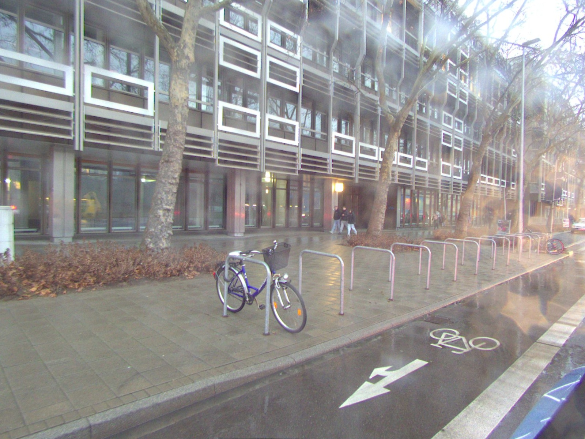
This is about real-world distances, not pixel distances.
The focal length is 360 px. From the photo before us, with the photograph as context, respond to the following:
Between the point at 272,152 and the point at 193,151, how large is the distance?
3994mm

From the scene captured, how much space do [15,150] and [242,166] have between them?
8.44 m

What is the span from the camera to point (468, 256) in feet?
44.0

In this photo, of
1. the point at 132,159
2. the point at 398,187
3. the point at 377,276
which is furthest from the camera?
the point at 398,187

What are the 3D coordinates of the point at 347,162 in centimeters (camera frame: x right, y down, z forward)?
(321, -328, 2182)

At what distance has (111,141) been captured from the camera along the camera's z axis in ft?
36.2

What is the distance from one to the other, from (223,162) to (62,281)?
9.31 m

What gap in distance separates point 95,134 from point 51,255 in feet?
20.9

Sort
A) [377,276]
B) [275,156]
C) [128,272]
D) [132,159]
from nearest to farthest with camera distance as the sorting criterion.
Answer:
[128,272] < [377,276] < [132,159] < [275,156]

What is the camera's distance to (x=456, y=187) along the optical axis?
106 feet

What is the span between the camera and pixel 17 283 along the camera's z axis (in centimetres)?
522

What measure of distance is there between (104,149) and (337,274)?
935cm

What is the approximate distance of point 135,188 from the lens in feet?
52.2

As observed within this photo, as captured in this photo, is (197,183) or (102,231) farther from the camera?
(197,183)

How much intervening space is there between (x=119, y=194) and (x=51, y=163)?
51.6 feet

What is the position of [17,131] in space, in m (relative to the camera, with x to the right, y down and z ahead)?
(-7.81, -2.40, 9.71)

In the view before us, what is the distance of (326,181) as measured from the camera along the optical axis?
2252 centimetres

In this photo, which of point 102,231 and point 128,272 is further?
point 102,231

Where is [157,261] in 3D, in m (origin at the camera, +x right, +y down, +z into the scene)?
(-2.64, 0.79, 6.89)

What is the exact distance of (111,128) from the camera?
12.0 m

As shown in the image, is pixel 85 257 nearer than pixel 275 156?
Yes

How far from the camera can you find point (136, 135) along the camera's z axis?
41.5ft

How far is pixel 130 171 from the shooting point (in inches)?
728
